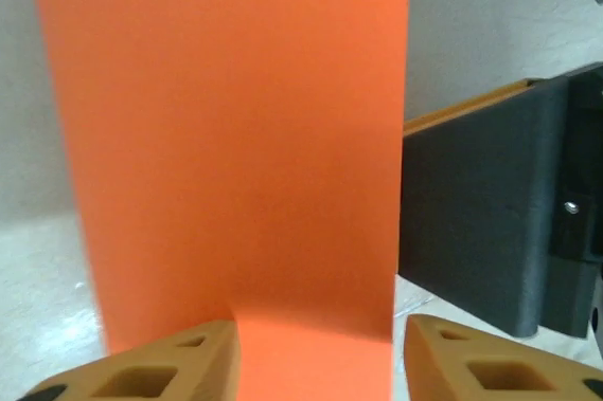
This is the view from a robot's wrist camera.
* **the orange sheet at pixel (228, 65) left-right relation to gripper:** left
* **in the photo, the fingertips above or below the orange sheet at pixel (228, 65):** below
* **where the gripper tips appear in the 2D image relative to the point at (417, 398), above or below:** above
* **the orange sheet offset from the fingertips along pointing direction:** 10 mm
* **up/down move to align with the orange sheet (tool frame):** 58 mm up
